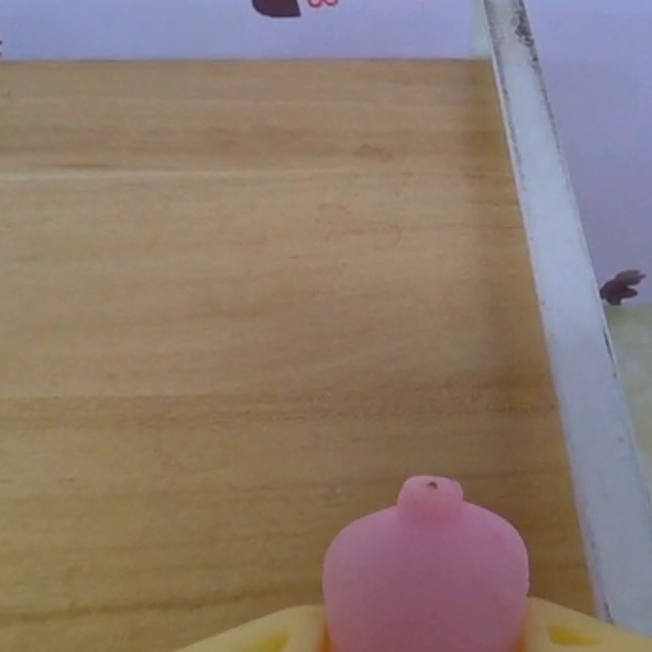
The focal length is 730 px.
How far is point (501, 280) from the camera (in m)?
0.175
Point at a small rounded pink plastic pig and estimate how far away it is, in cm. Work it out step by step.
Position in the image: (426, 577)
Endpoints: (328, 636), (519, 638)
Size in the image = √((519 − 328)² + (638 − 636)²) = 191 px
Actual size ≈ 2.1 cm
Distance = focal length × actual size / size in the image = 730 × 2.1 / 191 = 8.0 cm
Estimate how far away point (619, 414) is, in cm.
12.5
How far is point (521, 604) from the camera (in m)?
0.080
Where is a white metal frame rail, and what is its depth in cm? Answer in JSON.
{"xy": [626, 563], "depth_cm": 11.1}
